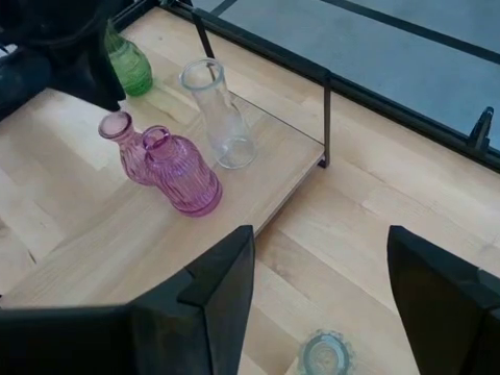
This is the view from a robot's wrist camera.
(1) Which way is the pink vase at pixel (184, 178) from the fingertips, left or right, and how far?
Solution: Probably 125 mm to the left.
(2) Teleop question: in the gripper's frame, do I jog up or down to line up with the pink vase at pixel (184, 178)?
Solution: Go down.
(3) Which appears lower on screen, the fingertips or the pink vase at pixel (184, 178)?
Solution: In the picture, the fingertips appear lower than the pink vase at pixel (184, 178).
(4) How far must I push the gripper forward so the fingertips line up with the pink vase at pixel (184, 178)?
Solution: Around 248 mm to go.
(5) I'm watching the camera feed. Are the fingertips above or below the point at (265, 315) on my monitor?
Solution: In the camera image, the fingertips are above the point at (265, 315).
